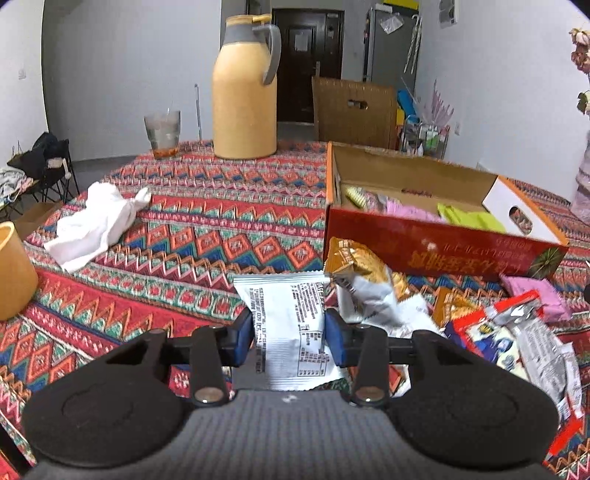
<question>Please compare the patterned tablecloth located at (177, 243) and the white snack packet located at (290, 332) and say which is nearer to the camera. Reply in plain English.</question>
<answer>Of the white snack packet located at (290, 332) and the patterned tablecloth located at (177, 243), the one nearer the lens is the white snack packet.</answer>
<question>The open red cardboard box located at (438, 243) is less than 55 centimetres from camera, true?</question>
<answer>Yes</answer>
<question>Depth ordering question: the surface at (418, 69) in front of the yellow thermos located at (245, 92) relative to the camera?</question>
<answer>No</answer>
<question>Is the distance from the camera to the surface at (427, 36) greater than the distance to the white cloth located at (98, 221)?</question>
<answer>Yes</answer>
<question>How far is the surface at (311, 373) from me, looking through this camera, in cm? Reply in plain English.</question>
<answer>The surface at (311, 373) has a depth from the camera of 13.3 centimetres.</answer>
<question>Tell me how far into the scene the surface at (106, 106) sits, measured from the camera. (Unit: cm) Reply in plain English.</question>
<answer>The distance from the camera to the surface at (106, 106) is 240.3 centimetres.</answer>
